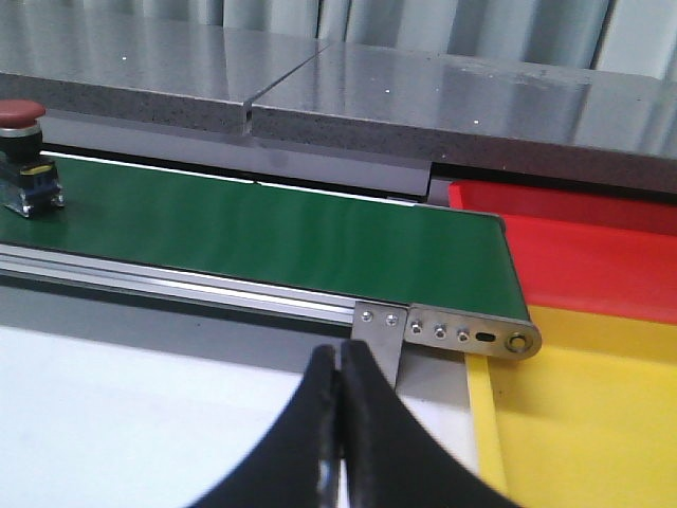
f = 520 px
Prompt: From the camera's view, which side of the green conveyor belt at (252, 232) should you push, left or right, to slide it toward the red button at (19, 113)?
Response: right

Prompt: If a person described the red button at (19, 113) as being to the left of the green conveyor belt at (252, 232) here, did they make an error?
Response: no

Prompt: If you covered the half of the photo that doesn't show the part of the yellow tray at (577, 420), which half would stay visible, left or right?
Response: right

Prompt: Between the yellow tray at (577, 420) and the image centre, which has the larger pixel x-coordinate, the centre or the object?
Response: the object

